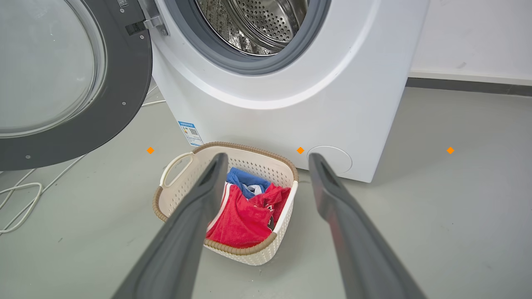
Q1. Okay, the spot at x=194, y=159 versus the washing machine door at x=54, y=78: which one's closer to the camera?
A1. the washing machine door at x=54, y=78

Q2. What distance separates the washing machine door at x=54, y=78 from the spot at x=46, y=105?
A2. approximately 2.2 inches

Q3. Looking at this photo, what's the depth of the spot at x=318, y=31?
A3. approximately 14.1 inches

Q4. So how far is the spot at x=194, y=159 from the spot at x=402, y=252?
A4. approximately 21.5 inches

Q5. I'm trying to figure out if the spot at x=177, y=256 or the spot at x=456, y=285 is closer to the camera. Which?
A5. the spot at x=177, y=256

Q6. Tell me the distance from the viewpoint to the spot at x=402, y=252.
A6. approximately 17.4 inches

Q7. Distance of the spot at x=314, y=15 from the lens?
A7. approximately 13.5 inches

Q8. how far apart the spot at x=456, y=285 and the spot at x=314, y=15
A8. approximately 23.0 inches

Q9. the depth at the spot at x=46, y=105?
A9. approximately 14.7 inches

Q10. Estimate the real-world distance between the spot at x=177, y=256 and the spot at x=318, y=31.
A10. approximately 15.7 inches

